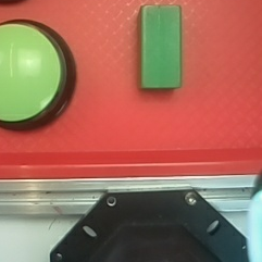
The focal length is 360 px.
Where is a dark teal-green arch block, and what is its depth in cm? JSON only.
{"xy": [161, 46], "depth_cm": 26.0}
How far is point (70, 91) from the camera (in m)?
0.28
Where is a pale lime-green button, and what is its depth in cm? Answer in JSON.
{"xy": [14, 74], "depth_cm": 25.5}
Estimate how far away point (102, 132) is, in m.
0.28
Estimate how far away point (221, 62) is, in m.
0.29
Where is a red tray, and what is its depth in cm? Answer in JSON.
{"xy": [256, 103], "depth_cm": 28.8}
